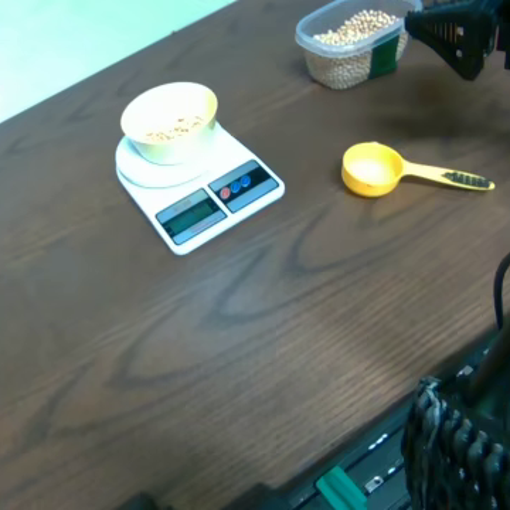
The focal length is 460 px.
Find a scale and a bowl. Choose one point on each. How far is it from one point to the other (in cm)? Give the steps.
Scale: at (196, 196), depth ≈ 54.4 cm
Bowl: at (177, 105), depth ≈ 59.4 cm
Offset in the image plane ≈ 12.6 cm
Depth offset = 59.4 − 54.4 = 5.0 cm
Distance = √(offset in the image plane² + depth offset²) = √(12.6² + 5.0²) = 13.6 cm
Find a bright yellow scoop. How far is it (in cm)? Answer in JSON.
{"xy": [376, 165], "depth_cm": 51.7}
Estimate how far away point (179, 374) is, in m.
0.43
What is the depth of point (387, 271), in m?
0.45
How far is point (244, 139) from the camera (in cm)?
62.3
